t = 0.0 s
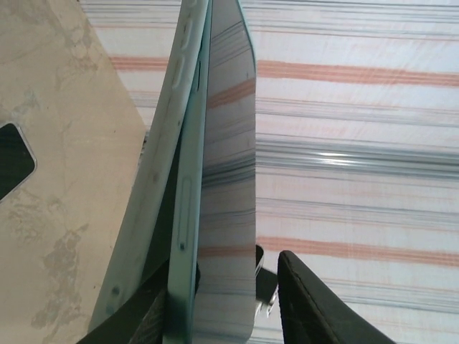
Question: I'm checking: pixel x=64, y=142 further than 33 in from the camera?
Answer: No.

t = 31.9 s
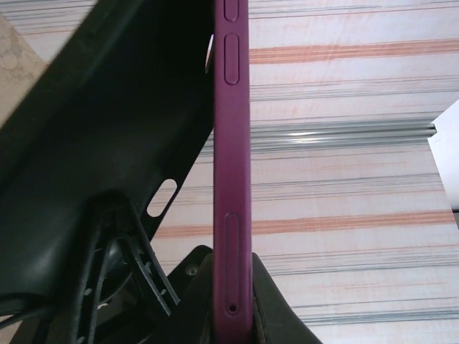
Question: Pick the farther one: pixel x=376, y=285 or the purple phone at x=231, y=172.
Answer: Pixel x=376, y=285.

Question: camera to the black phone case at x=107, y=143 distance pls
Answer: Roughly 3.4 in.

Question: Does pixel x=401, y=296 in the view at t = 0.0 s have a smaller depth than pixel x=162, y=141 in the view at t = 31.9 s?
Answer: No.

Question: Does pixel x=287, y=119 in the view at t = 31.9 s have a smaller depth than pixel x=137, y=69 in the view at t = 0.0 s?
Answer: No.

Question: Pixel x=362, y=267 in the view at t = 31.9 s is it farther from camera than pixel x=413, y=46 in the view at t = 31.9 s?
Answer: Yes.

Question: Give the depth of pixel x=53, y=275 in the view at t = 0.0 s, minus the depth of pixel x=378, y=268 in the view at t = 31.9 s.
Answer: -10.2 in.

